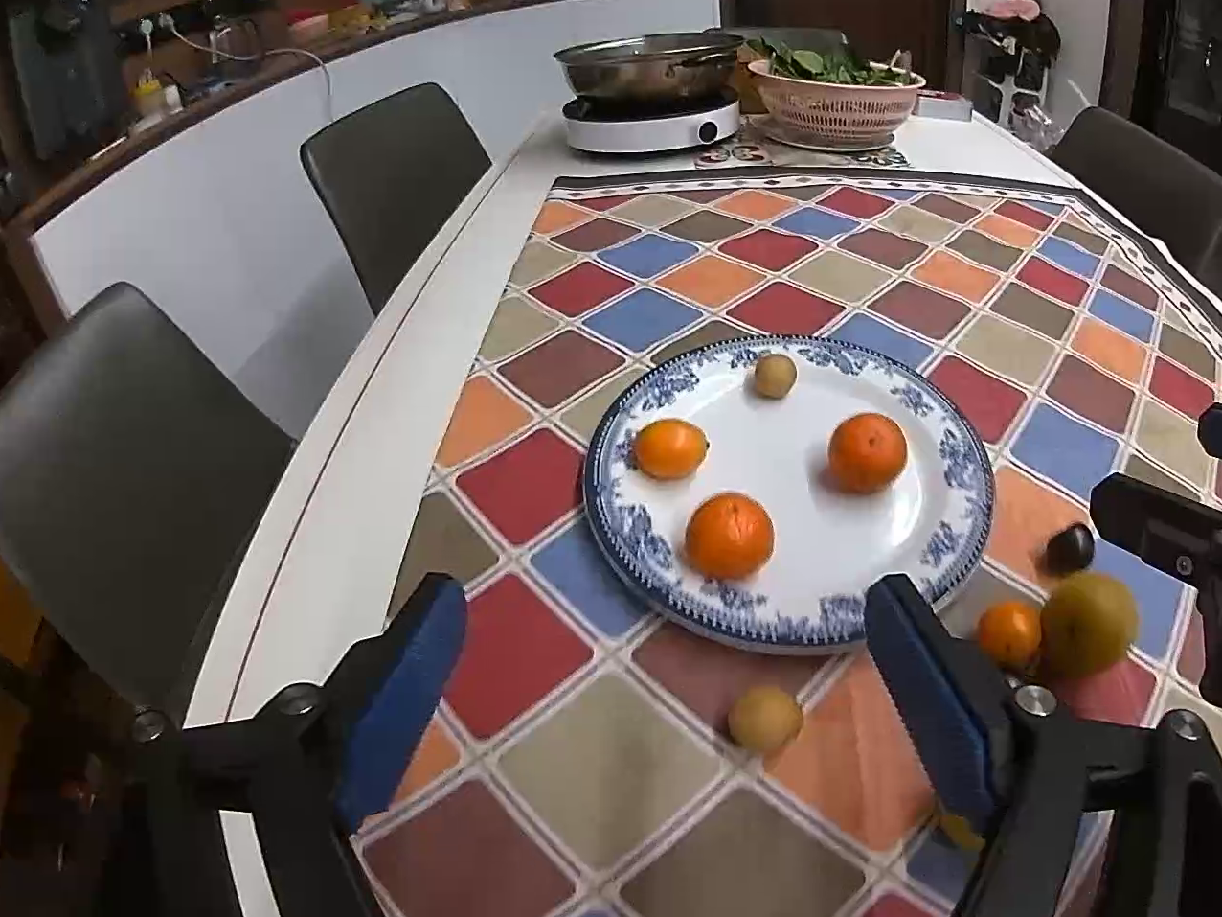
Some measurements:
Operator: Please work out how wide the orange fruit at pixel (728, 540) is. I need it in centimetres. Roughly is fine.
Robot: 4 cm.
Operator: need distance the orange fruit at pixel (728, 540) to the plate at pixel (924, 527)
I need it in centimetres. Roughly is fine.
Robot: 10 cm.
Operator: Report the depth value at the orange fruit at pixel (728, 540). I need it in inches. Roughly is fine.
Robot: 10 in.
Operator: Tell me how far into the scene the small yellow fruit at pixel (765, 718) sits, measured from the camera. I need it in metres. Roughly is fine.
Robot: 0.20 m.
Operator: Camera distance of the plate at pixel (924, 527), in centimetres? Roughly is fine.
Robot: 27 cm.
